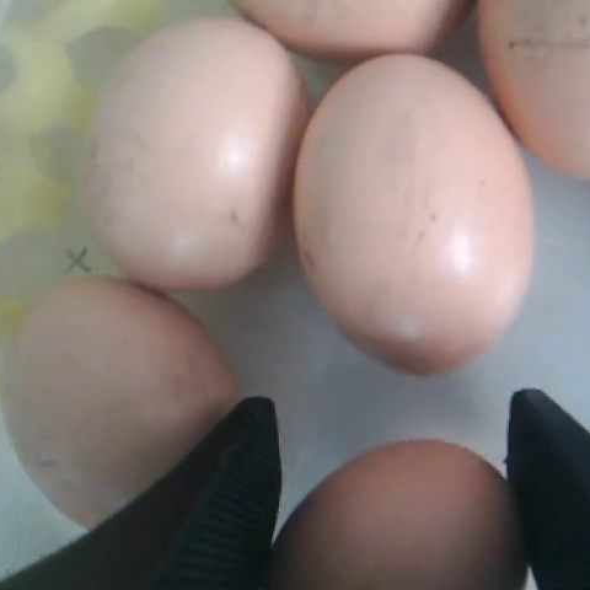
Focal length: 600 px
### Determine how far the end effector tips are from the brown egg near (417, 515). Tell me briefly.
It measures 2.9 cm.

